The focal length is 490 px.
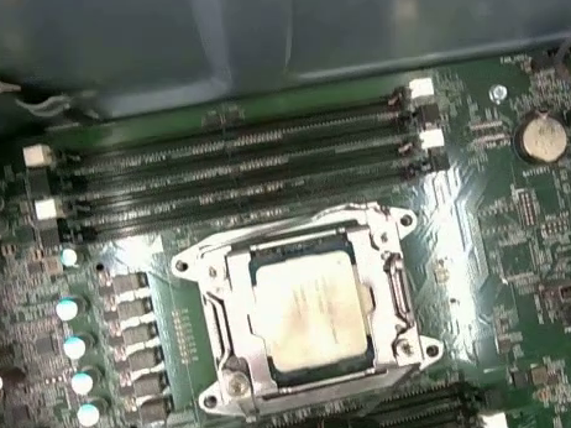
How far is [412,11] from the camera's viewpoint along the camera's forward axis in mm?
164

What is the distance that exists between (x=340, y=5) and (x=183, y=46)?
2.03 inches

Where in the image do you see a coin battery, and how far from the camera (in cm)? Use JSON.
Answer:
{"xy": [539, 137], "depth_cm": 20.5}

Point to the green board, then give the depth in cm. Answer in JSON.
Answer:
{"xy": [519, 257], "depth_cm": 20.6}

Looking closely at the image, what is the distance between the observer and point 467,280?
204mm

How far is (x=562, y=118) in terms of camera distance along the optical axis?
0.696 ft

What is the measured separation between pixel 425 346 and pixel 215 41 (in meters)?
0.142

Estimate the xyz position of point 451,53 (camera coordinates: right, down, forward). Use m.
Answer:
(0.070, -0.067, 0.206)

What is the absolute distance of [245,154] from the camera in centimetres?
20.3

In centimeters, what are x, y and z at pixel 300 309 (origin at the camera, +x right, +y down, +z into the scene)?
(0.6, 3.8, 19.2)

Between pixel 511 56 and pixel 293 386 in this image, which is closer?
pixel 293 386

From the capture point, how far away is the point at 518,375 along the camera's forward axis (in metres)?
0.200

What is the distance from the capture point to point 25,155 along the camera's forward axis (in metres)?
0.184

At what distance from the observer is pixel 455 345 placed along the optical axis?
0.201 meters

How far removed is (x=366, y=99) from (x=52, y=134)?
0.416ft

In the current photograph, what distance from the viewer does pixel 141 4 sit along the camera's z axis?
13.6 centimetres
